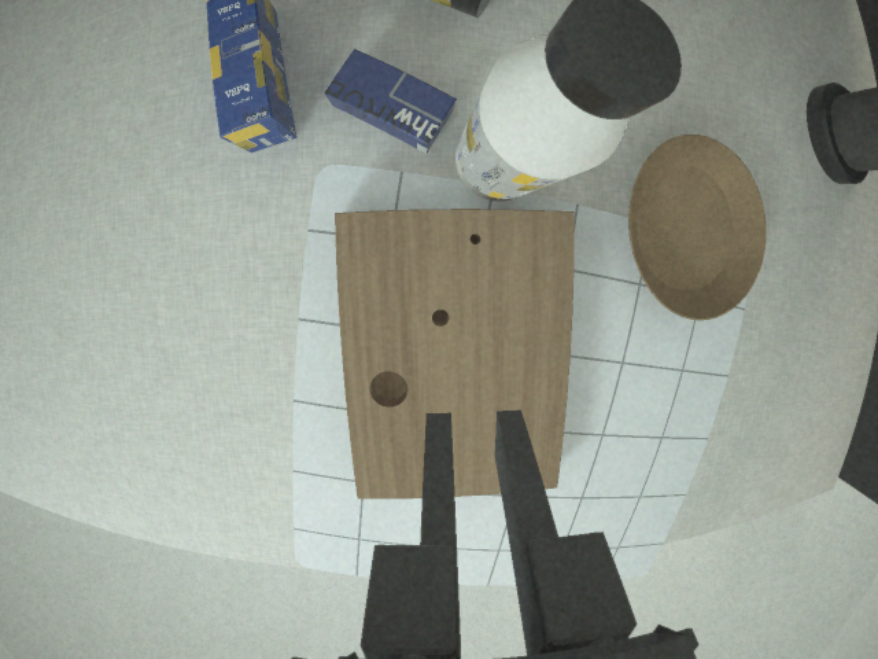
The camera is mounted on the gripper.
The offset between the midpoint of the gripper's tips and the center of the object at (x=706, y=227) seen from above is 17.3 cm.
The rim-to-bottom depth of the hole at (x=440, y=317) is 1.1 cm.
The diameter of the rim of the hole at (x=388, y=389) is 2.0 cm.
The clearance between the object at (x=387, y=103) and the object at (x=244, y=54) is 2.3 cm.
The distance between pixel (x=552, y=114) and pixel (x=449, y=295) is 12.3 cm.
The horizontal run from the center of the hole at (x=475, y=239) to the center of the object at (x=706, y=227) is 14.2 cm.
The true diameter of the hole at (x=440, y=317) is 0.9 cm.
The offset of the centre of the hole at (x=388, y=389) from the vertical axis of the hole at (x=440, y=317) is 4.7 cm.
